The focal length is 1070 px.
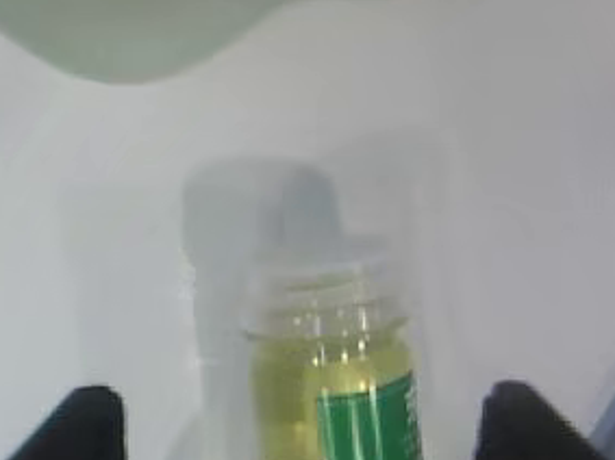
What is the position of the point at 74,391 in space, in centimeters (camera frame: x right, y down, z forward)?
(-6.1, 4.3, 28.4)

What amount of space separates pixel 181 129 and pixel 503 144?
0.090 metres

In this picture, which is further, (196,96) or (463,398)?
(463,398)

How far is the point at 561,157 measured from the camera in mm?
305

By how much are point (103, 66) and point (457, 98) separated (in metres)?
0.097

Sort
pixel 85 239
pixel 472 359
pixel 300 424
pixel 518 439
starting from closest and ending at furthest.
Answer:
pixel 518 439 < pixel 300 424 < pixel 85 239 < pixel 472 359

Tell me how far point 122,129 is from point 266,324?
0.068 m

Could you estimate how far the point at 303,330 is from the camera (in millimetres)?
248

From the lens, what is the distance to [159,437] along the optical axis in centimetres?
29.2

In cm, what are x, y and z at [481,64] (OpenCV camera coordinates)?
(4.8, -4.6, 29.6)

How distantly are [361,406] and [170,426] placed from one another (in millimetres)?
66

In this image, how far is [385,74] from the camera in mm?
291

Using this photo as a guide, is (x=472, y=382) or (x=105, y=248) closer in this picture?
(x=105, y=248)

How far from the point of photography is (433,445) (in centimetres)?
30.8

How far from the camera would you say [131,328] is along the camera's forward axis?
0.287 meters

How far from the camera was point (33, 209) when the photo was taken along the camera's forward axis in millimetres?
277

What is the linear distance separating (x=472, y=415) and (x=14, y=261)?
0.443 feet

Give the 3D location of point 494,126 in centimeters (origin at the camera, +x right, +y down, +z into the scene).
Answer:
(5.2, -2.9, 30.0)

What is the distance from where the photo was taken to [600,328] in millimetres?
314

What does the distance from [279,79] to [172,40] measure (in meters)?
0.030

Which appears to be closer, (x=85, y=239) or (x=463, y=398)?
(x=85, y=239)

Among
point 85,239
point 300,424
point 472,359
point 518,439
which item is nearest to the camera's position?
point 518,439

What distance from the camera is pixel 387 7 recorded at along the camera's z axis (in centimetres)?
28.9
